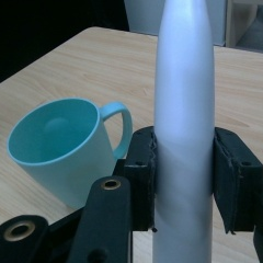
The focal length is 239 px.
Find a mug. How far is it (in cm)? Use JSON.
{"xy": [64, 147], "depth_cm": 27.4}
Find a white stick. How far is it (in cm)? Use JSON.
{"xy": [183, 120], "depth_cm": 8.8}
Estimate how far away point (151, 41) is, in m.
0.533
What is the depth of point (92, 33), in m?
0.610
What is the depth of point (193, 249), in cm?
9.2
